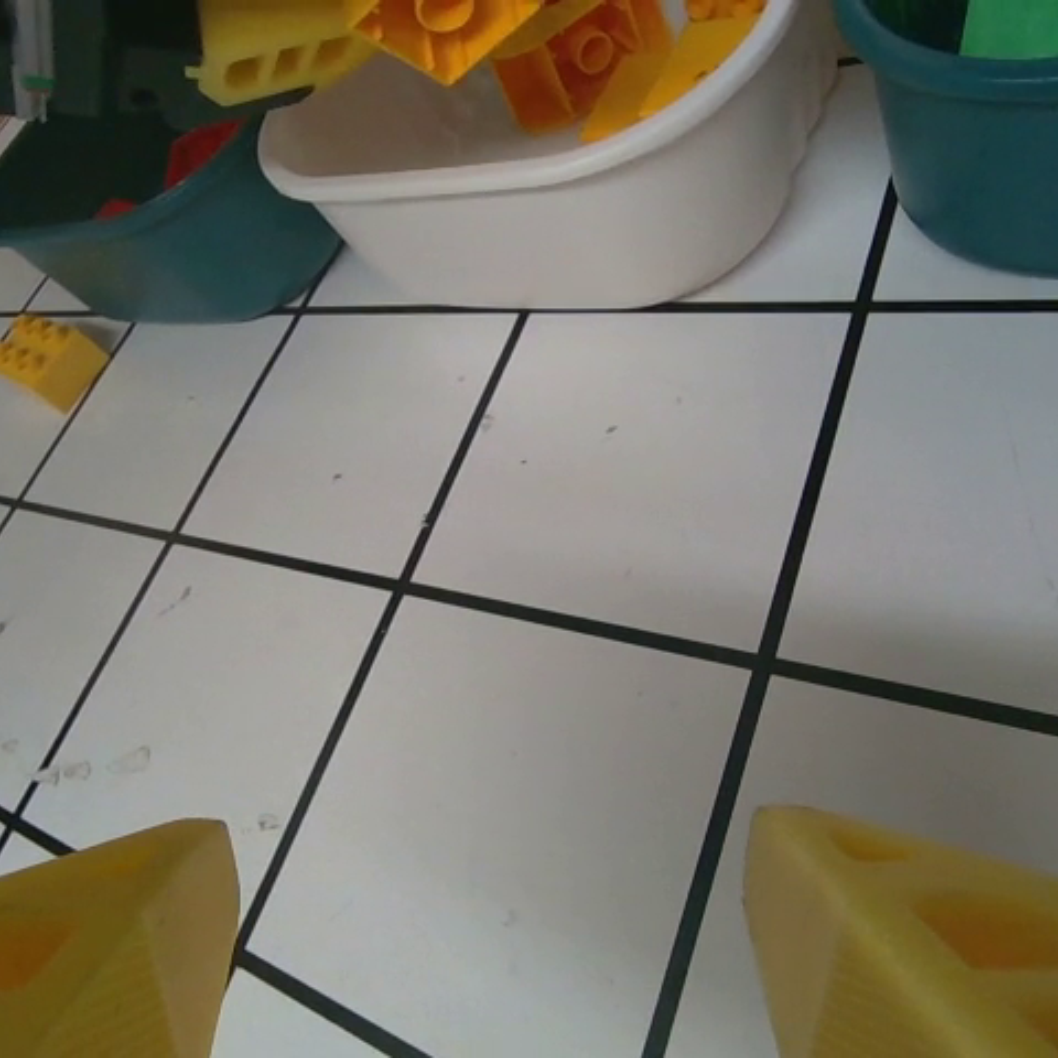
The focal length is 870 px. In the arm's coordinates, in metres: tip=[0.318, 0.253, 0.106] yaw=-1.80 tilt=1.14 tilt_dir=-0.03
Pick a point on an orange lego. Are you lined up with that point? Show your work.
Orange lego: pixel (439, 38)
Spot straight below the gripper: (696, 991)
Offset right in the picture ≈ -0.003 m
Offset up in the picture ≈ 0.175 m
Picture right, in the arm's axes = (cos(yaw), sin(yaw)) = (cos(-1.80), sin(-1.80)) = (-0.227, -0.974)
Picture up, in the arm's axes = (-sin(yaw), cos(yaw)) = (0.974, -0.227)
Move = offset right · picture right + offset up · picture up = -0.003 · (-0.227, -0.974) + 0.175 · (0.974, -0.227) = (0.171, -0.037) m
Goal = tip + move = (0.318, 0.253) + (0.171, -0.037) = (0.489, 0.216) m
Distance to move = √(0.171² + (-0.037)²) = 0.175 m
Lined up (within 0.02 m)? 0.175 ≥ 0.02, so no
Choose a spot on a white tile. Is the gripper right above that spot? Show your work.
White tile: pixel (479, 891)
Spot straight below the gripper: (696, 991)
Offset right in the picture ≈ -0.043 m
Offset up in the picture ≈ 0.023 m
Picture right, in the arm's axes = (cos(yaw), sin(yaw)) = (cos(-1.80), sin(-1.80)) = (-0.227, -0.974)
Picture up, in the arm's axes = (-sin(yaw), cos(yaw)) = (0.974, -0.227)
Move = offset right · picture right + offset up · picture up = -0.043 · (-0.227, -0.974) + 0.023 · (0.974, -0.227) = (0.032, 0.037) m
Goal = tip + move = (0.318, 0.253) + (0.032, 0.037) = (0.350, 0.290) m
Distance to move = √(0.032² + 0.037²) = 0.049 m
Lined up (within 0.02 m)? 0.049 ≥ 0.02, so no
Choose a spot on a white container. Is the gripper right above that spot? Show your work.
White container: pixel (474, 210)
Spot straight below the gripper: (696, 991)
Offset right in the picture ≈ -0.014 m
Offset up in the picture ≈ 0.172 m
Picture right, in the arm's axes = (cos(yaw), sin(yaw)) = (cos(-1.80), sin(-1.80)) = (-0.227, -0.974)
Picture up, in the arm's axes = (-sin(yaw), cos(yaw)) = (0.974, -0.227)
Move = offset right · picture right + offset up · picture up = -0.014 · (-0.227, -0.974) + 0.172 · (0.974, -0.227) = (0.171, -0.025) m
Goal = tip + move = (0.318, 0.253) + (0.171, -0.025) = (0.489, 0.228) m
Distance to move = √(0.171² + (-0.025)²) = 0.173 m
Lined up (within 0.02 m)? 0.173 ≥ 0.02, so no
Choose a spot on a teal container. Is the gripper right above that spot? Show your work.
Teal container: pixel (214, 247)
Spot straight below the gripper: (696, 991)
Offset right in the picture ≈ -0.115 m
Offset up in the picture ≈ 0.232 m
Picture right, in the arm's axes = (cos(yaw), sin(yaw)) = (cos(-1.80), sin(-1.80)) = (-0.227, -0.974)
Picture up, in the arm's axes = (-sin(yaw), cos(yaw)) = (0.974, -0.227)
Move = offset right · picture right + offset up · picture up = -0.115 · (-0.227, -0.974) + 0.232 · (0.974, -0.227) = (0.252, 0.059) m
Goal = tip + move = (0.318, 0.253) + (0.252, 0.059) = (0.570, 0.312) m
Distance to move = √(0.252² + 0.059²) = 0.259 m
Lined up (within 0.02 m)? 0.259 ≥ 0.02, so no
